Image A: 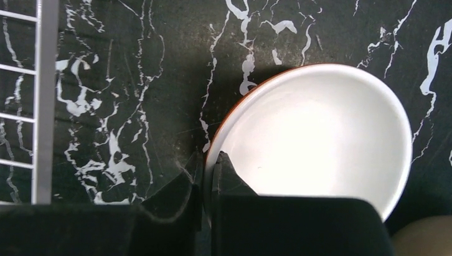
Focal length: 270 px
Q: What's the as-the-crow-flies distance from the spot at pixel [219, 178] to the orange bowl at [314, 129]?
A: 7.9 cm
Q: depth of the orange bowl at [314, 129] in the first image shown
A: The depth is 15.7 cm.
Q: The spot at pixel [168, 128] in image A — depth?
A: That's 19.4 cm.
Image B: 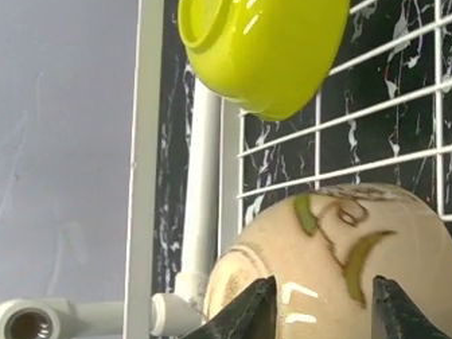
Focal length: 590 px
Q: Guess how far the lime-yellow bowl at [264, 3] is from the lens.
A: 27.9 cm.
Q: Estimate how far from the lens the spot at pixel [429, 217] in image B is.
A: 20.4 cm or so.
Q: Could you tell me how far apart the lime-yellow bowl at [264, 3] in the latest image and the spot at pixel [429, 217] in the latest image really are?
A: Just about 13.2 cm.
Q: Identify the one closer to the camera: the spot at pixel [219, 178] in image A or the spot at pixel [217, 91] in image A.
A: Going with the spot at pixel [219, 178] in image A.
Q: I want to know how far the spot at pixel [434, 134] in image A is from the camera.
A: 19.9 cm.
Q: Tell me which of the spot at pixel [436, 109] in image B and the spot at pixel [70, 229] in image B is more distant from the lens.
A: The spot at pixel [70, 229] in image B is further.
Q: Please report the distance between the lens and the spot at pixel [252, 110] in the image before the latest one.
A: 14.3 cm from the camera.
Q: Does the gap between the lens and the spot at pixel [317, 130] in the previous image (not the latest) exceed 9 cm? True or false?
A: true
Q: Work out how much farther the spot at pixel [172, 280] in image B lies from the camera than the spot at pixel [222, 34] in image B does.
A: 28.8 cm more distance.
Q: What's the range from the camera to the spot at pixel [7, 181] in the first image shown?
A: About 20.1 cm.
